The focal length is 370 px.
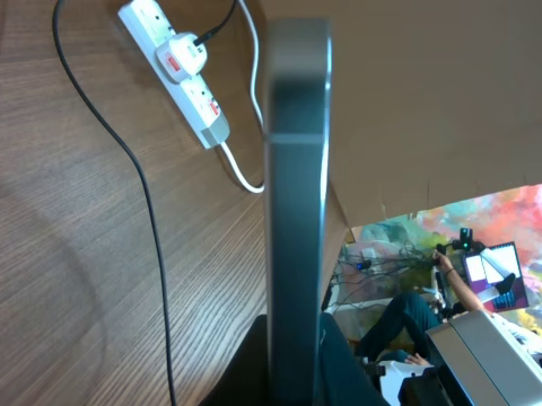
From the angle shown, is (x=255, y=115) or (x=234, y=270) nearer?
(x=234, y=270)

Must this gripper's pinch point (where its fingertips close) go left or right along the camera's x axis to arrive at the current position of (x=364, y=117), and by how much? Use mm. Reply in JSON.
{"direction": "right", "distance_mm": 214}

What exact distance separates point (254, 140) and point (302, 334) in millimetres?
613

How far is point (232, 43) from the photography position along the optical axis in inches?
26.51

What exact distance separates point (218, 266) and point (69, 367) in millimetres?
217

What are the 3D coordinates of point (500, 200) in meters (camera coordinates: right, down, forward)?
(1.448, -0.018, 2.205)

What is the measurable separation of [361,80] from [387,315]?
133.2cm

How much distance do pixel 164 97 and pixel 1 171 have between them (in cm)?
22.7

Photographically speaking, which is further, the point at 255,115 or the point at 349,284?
the point at 349,284

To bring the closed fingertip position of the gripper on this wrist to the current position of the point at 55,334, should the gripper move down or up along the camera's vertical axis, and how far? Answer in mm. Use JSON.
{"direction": "down", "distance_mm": 74}

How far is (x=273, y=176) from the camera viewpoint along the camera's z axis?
5.5cm

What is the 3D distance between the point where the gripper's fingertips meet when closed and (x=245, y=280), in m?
0.460

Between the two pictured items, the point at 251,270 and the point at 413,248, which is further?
the point at 413,248

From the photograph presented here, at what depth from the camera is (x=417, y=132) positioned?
2.695 feet

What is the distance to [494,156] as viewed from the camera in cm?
78.9

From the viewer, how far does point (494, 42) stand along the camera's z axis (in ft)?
2.272

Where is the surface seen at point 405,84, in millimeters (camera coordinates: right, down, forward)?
(295, -260, 781)

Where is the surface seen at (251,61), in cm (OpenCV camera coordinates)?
(-3.8, -27.7, 71.8)

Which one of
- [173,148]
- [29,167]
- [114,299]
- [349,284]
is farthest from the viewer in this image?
[349,284]

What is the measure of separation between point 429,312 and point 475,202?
930 mm

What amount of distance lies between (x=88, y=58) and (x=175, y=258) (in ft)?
0.782

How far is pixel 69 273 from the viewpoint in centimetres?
33.1

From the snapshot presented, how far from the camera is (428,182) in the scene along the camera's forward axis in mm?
871

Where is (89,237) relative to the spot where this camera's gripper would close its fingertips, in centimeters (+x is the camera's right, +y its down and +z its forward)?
(-17.5, -0.2, 26.0)

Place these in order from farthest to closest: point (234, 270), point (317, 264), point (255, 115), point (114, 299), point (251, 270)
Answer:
point (255, 115) → point (251, 270) → point (234, 270) → point (114, 299) → point (317, 264)

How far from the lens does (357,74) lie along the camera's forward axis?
2.655ft

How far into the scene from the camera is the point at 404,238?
2472 millimetres
